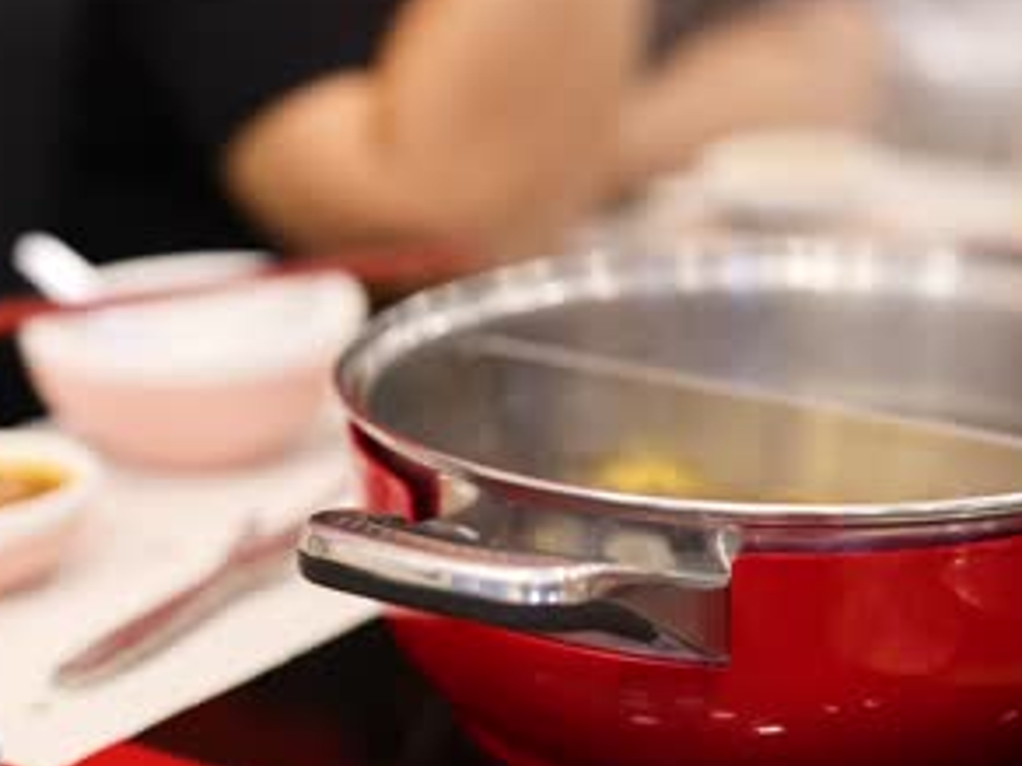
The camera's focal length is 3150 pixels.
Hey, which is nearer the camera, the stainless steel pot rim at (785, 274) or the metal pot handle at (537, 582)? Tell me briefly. Going with the metal pot handle.
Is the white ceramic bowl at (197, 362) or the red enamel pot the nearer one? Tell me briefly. The red enamel pot is closer to the camera.
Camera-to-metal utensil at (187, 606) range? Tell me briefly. It's about 106.4 centimeters away.
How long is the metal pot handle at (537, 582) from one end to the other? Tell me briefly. 11.9 centimeters end to end.
